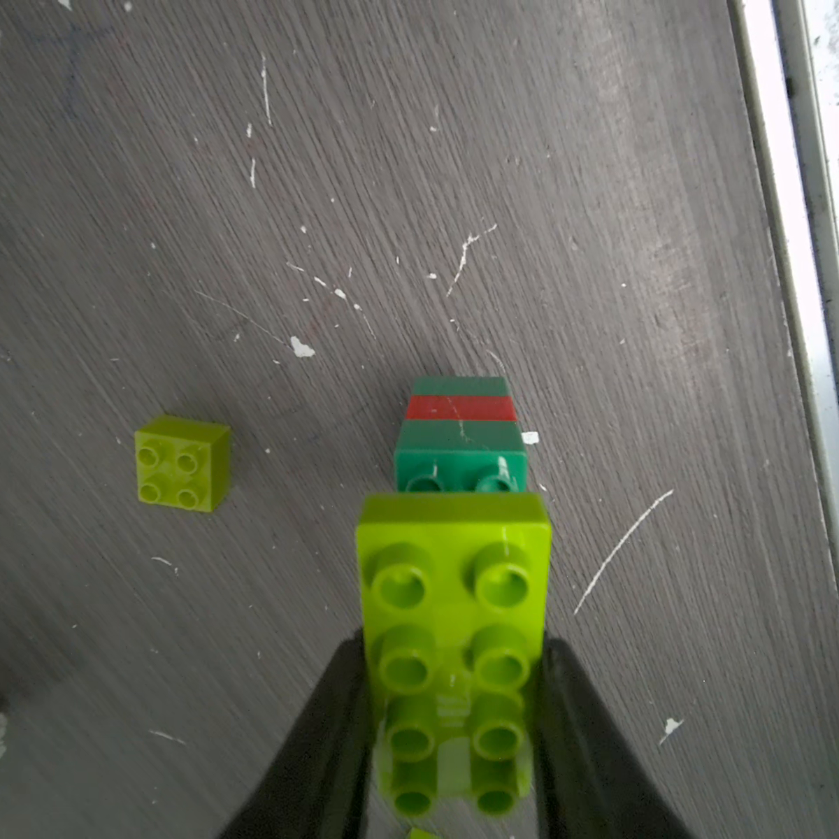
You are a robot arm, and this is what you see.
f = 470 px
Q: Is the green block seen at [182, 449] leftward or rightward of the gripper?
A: left
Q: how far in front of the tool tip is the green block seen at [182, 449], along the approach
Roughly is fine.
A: approx. 10 centimetres
